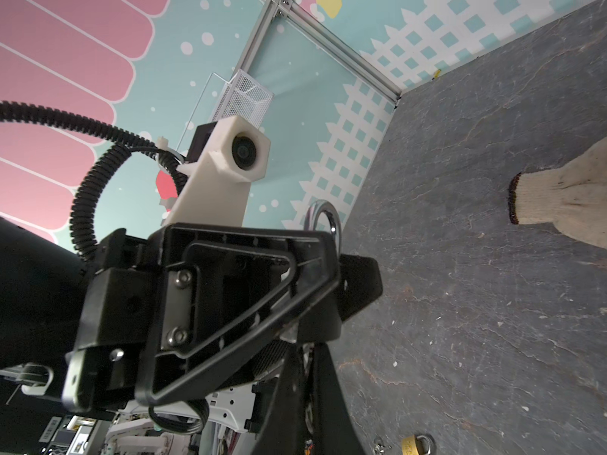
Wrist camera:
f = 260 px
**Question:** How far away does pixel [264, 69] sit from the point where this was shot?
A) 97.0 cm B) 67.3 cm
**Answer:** B) 67.3 cm

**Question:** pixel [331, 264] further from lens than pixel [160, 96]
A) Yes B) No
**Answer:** B) No

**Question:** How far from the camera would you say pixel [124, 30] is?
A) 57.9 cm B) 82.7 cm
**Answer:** A) 57.9 cm

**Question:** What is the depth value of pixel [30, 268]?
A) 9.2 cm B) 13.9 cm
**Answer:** B) 13.9 cm

